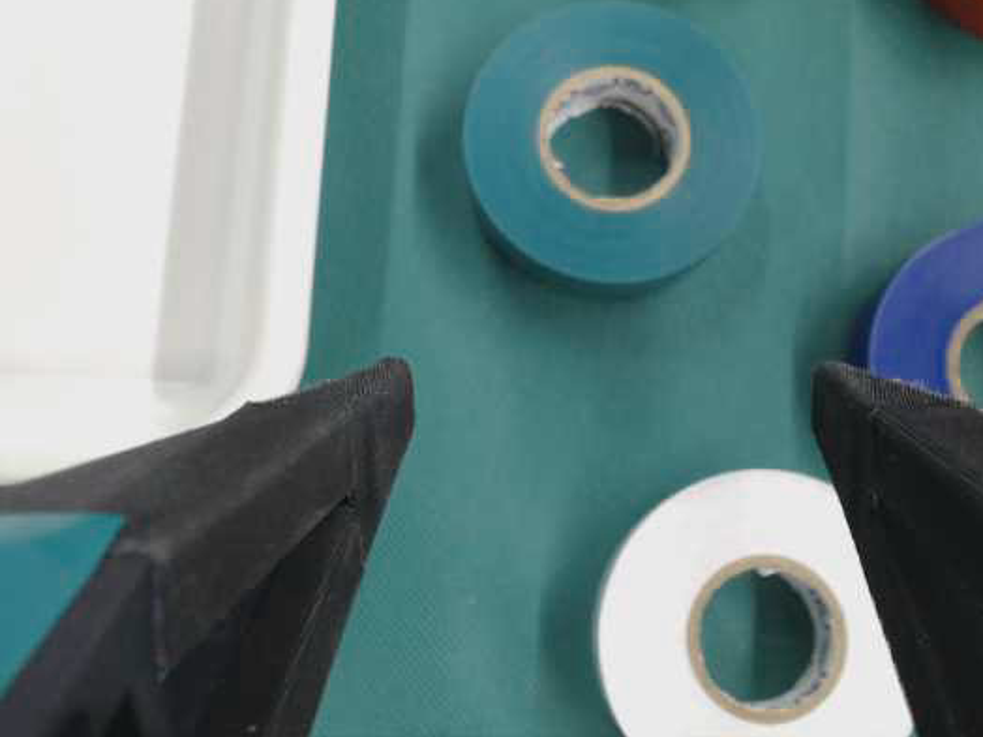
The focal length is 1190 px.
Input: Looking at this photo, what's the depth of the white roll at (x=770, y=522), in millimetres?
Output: It's roughly 274 mm from the lens.
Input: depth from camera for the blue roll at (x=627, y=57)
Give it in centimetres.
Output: The blue roll at (x=627, y=57) sits about 29.1 cm away.
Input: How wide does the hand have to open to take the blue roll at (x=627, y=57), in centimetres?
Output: 7.1 cm or so.
